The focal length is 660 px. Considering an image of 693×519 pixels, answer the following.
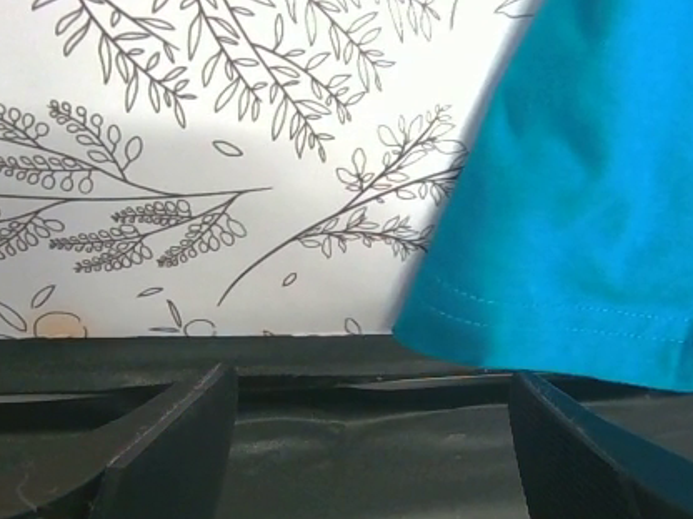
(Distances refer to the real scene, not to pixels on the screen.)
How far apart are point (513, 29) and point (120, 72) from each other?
75 mm

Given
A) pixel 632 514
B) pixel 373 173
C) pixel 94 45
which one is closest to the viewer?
pixel 632 514

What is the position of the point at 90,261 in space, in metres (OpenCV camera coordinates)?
(-0.052, 0.001, 0.135)

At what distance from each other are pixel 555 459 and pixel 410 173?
0.066 meters

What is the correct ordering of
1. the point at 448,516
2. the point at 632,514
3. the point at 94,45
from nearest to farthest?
the point at 632,514, the point at 94,45, the point at 448,516

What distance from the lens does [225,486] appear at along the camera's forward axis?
180 mm

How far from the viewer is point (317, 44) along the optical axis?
123mm

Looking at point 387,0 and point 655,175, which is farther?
point 655,175

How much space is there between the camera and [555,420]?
0.106m

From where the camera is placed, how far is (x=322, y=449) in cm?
18.3

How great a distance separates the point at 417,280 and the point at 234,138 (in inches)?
2.09

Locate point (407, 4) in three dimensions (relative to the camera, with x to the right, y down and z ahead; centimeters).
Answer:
(1.1, -4.7, 12.3)

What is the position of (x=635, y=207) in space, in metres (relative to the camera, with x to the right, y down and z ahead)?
(0.066, -0.012, 0.147)

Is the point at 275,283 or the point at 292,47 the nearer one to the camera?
the point at 292,47

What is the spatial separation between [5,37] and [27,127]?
0.60 inches

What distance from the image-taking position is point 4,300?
0.135 metres

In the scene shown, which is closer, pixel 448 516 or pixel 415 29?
pixel 415 29

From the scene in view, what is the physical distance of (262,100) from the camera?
0.414ft

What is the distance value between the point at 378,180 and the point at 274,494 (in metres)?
0.101

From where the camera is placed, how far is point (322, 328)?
0.516 feet

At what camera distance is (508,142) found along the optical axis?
5.34 inches

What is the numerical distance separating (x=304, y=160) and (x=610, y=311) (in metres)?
0.087

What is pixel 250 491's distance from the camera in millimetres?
183
